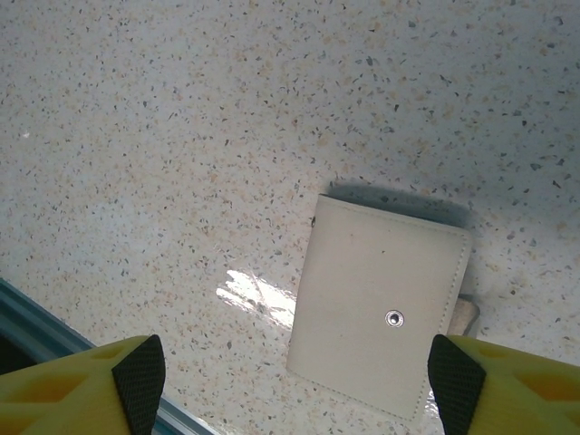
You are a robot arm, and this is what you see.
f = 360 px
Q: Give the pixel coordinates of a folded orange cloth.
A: no folded orange cloth in this image
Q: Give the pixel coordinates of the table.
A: 181,136
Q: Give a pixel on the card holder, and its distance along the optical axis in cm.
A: 381,317, 18 centimetres
